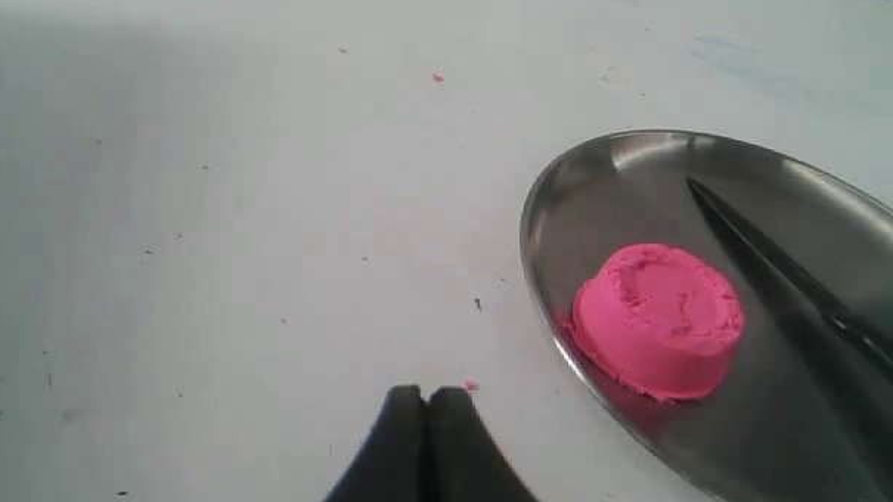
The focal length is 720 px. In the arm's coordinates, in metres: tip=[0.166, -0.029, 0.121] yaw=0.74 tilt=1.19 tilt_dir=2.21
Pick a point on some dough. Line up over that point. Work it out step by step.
Dough: pixel (659, 322)
Where the gripper would land: below the image
Error right in the image ≈ 0.124 m
Error up in the image ≈ 0.132 m
Image right, in the arm's axes = (cos(yaw), sin(yaw)) = (cos(0.74), sin(0.74)) = (0.738, 0.674)
Image up, in the arm's axes = (-sin(yaw), cos(yaw)) = (-0.674, 0.738)
Move = error right × image right + error up × image up = 0.124 × (0.738, 0.674) + 0.132 × (-0.674, 0.738) = (0.003, 0.181) m
Goal = tip + move = (0.166, -0.029) + (0.003, 0.181) = (0.169, 0.152) m
Distance to move = √(0.003² + 0.181²) = 0.181 m
Already lined up (within 0.02 m)? 0.181 ≥ 0.02, so no
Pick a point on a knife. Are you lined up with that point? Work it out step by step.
Knife: pixel (790, 279)
Where the gripper would land: below the image
Error right in the image ≈ 0.228 m
Error up in the image ≈ 0.204 m
Image right, in the arm's axes = (cos(yaw), sin(yaw)) = (cos(0.74), sin(0.74)) = (0.738, 0.674)
Image up, in the arm's axes = (-sin(yaw), cos(yaw)) = (-0.674, 0.738)
Move = error right × image right + error up × image up = 0.228 × (0.738, 0.674) + 0.204 × (-0.674, 0.738) = (0.031, 0.304) m
Goal = tip + move = (0.166, -0.029) + (0.031, 0.304) = (0.197, 0.275) m
Distance to move = √(0.031² + 0.304²) = 0.306 m
Lined up (within 0.02 m)? 0.306 ≥ 0.02, so no
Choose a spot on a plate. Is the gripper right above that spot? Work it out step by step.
Plate: pixel (554, 205)
Where the gripper would land: below the image
Error right in the image ≈ 0.101 m
Error up in the image ≈ 0.229 m
Image right, in the arm's axes = (cos(yaw), sin(yaw)) = (cos(0.74), sin(0.74)) = (0.738, 0.674)
Image up, in the arm's axes = (-sin(yaw), cos(yaw)) = (-0.674, 0.738)
Move = error right × image right + error up × image up = 0.101 × (0.738, 0.674) + 0.229 × (-0.674, 0.738) = (-0.080, 0.237) m
Goal = tip + move = (0.166, -0.029) + (-0.080, 0.237) = (0.086, 0.208) m
Distance to move = √((-0.080)² + 0.237²) = 0.250 m
Lined up (within 0.02 m)? 0.250 ≥ 0.02, so no
